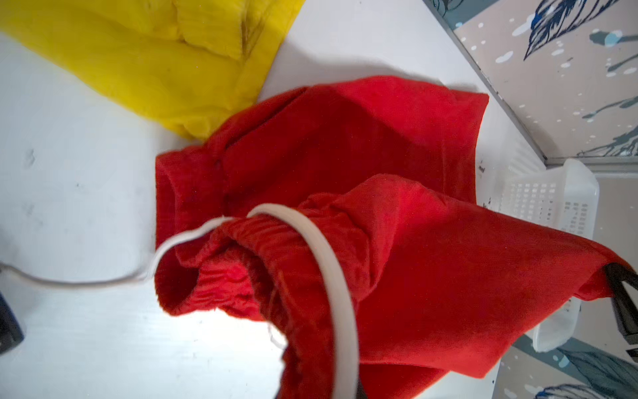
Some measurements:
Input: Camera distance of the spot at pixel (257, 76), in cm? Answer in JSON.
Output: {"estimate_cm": 21.8}
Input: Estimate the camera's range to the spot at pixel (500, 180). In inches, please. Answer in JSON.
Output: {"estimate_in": 20.2}
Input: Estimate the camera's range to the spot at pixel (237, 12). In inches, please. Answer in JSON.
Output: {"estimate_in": 6.7}
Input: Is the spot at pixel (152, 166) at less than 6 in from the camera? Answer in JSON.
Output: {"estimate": false}
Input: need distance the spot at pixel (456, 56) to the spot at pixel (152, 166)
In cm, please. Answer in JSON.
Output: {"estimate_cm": 48.1}
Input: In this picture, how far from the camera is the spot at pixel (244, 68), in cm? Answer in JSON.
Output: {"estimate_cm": 20.9}
